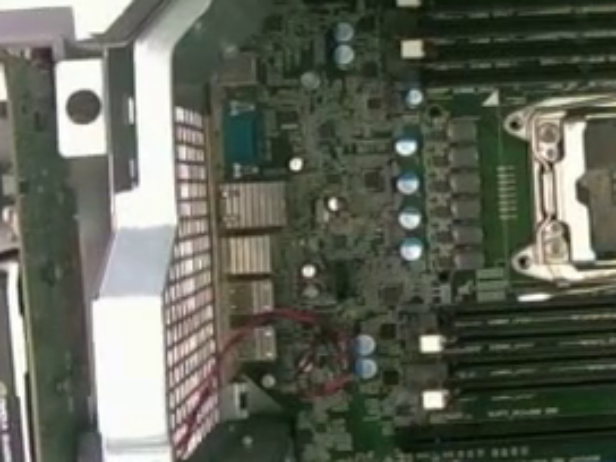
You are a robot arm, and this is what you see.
(1) How much further away from here is the surface at (368, 358) than the surface at (100, 320)? Tell me briefly.
Solution: That's about 5.6 inches.
(2) How far are the surface at (397, 309) and the surface at (100, 320) from each other? Tell me briefly.
Solution: Just about 6.5 inches.
(3) i need the depth for the surface at (422, 340)
Tell me briefly.
Solution: I'd say 13.4 inches.
(4) Where along the depth axis is the surface at (397, 309), counting from the camera? Tell me briefly.
Solution: Close to 14.2 inches.
(5) Quick one: depth of the surface at (551, 121)? Tell me briefly.
Solution: Estimated at 13.6 inches.
(6) What's the distance from my viewpoint to the surface at (336, 268)? Tell me briefly.
Solution: The camera is 14.1 inches from the surface at (336, 268).
